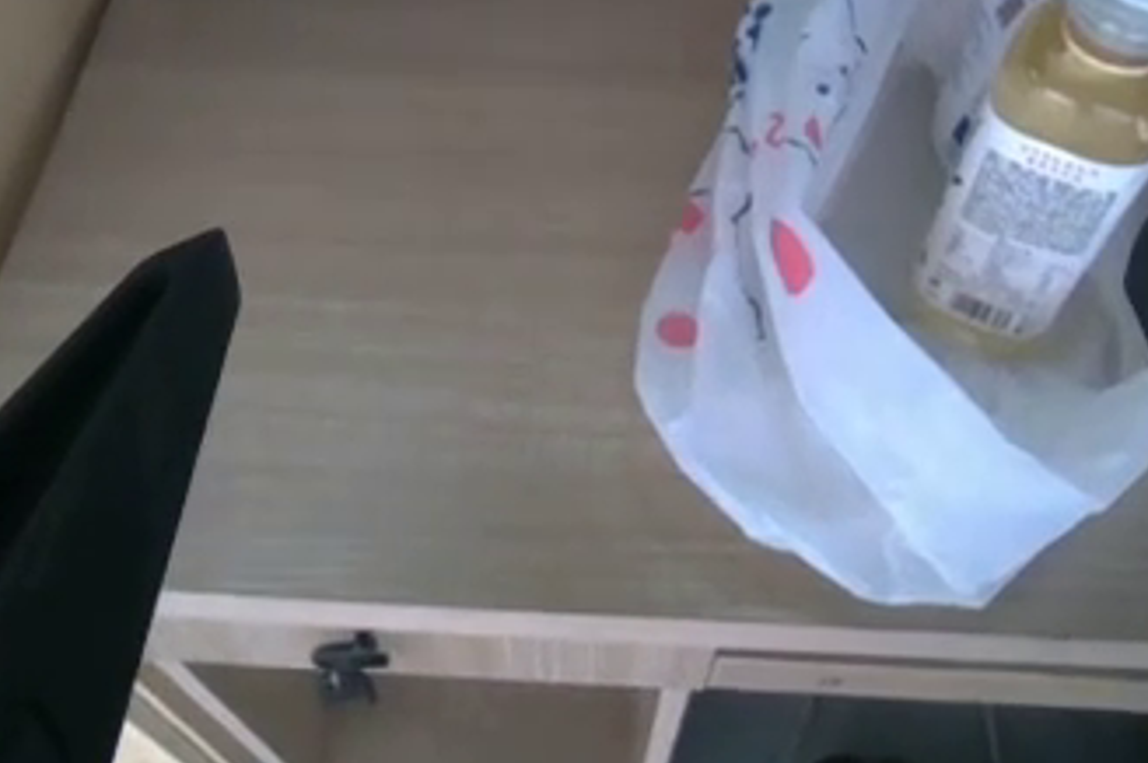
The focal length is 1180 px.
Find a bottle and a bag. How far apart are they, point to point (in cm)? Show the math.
Bottle: pixel (1072, 134), depth ≈ 38.5 cm
Bag: pixel (908, 463), depth ≈ 38.8 cm
Gap in the image plane ≈ 12.1 cm
Depth gap = 38.8 − 38.5 = 0.3 cm
Straight-line distance = √(gap in the image plane² + depth gap²) = √(12.1² + 0.3²) = 12.1 cm
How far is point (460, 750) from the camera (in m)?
0.952
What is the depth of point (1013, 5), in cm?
48.4
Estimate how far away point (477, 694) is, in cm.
97.5
